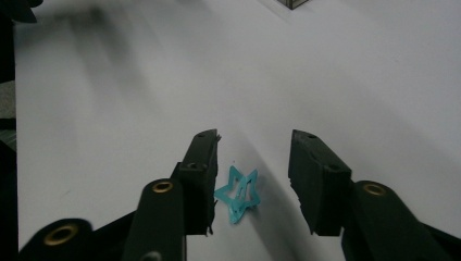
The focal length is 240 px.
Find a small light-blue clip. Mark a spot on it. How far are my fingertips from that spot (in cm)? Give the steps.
Where the fingertips would meet: pixel (248, 144), depth ~ 11.2 cm
Small light-blue clip: pixel (237, 204), depth ~ 12.5 cm
Ahead = object depth - fingertip depth = 12.5 - 11.2 = 1.3 cm
Right of the fingertips ~ -0.5 cm
Down from the fingertips ~ 3.3 cm
Distance = sqrt(ahead**2 + right**2 + down**2) = sqrt(1.3**2 + (-0.5)**2 + 3.3**2) = 3.6 cm
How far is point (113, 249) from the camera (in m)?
0.061
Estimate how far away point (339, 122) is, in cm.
14.1
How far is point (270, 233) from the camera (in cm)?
11.7
